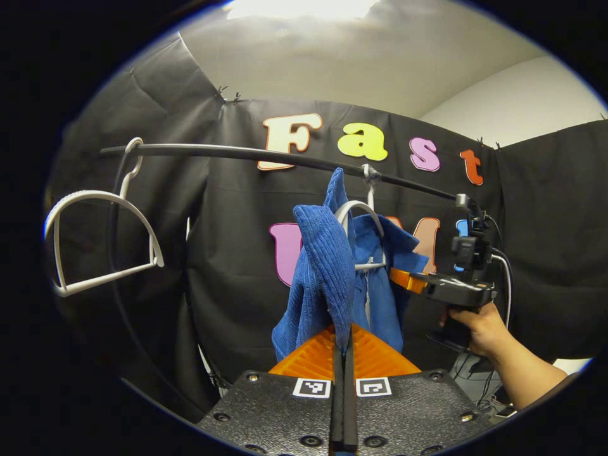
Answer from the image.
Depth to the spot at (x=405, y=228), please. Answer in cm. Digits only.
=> 72.6
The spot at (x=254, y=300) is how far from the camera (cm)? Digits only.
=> 67.7
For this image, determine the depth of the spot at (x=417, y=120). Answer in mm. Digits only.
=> 832
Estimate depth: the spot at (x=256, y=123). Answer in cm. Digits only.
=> 79.6
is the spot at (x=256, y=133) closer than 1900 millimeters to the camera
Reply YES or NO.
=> YES.
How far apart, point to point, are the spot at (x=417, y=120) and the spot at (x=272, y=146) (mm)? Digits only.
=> 791
